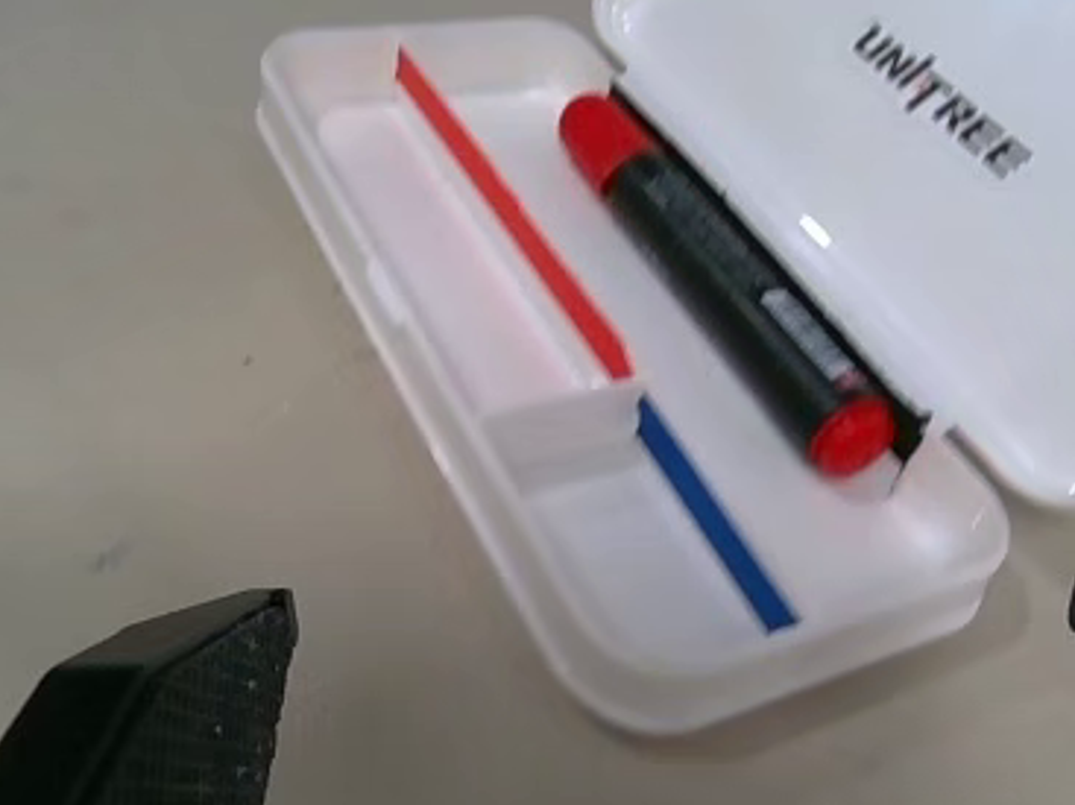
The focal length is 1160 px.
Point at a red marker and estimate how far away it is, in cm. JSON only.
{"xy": [824, 399], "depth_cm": 22.2}
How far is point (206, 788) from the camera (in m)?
0.081
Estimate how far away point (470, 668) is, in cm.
19.5
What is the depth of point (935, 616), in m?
0.206
